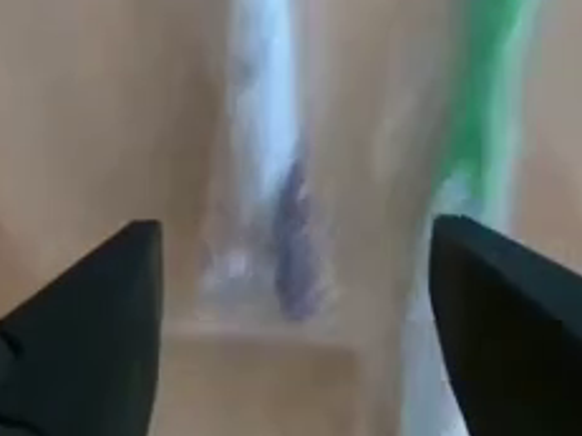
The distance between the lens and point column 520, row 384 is 8.6 centimetres.
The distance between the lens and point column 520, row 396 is 8.6 centimetres.
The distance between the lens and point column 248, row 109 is 13.3 centimetres.
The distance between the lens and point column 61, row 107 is 13.2 centimetres.
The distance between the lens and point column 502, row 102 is 13.8 centimetres.
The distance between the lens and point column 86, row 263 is 9.1 centimetres.
